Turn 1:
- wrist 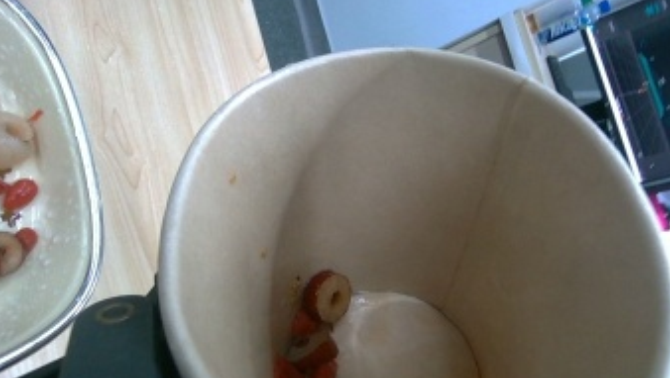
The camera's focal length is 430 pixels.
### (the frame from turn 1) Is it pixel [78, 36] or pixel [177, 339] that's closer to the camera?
pixel [177, 339]

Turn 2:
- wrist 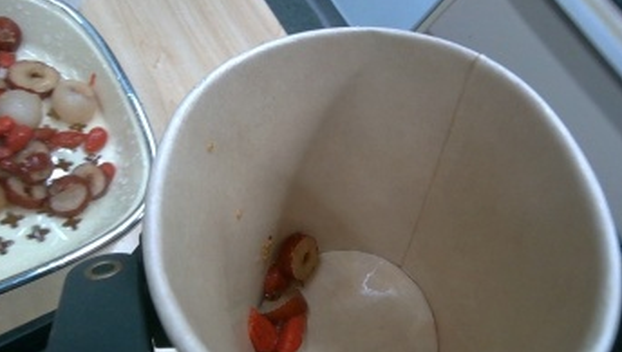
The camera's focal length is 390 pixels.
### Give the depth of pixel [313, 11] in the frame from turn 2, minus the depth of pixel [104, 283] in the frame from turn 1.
138.4 centimeters

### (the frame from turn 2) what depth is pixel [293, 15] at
157.4 centimeters

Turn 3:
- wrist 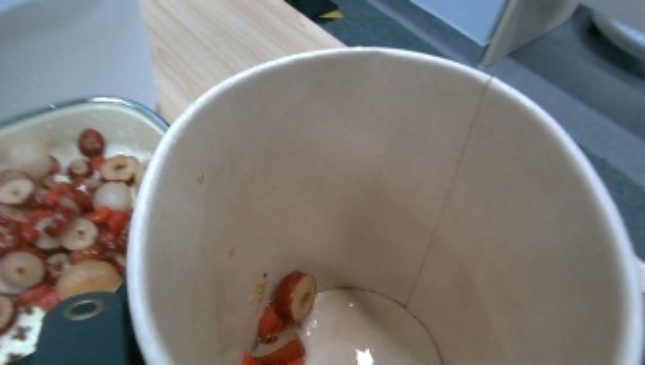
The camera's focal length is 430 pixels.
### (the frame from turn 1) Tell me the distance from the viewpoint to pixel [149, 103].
34.6 centimeters

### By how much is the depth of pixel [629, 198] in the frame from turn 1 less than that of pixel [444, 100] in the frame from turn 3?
2.5 centimeters

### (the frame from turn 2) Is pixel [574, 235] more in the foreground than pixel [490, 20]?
yes

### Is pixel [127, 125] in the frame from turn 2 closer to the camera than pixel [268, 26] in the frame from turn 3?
yes

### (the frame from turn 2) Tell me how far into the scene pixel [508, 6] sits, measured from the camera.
119.0 centimeters

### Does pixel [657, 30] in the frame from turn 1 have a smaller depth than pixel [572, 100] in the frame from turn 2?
no

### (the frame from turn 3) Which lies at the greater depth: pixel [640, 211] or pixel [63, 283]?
pixel [640, 211]

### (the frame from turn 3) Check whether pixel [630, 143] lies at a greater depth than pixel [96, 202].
yes

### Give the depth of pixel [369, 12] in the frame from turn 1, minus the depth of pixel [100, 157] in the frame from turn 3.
129.8 centimeters

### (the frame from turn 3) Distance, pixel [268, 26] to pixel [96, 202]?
37.7 centimeters

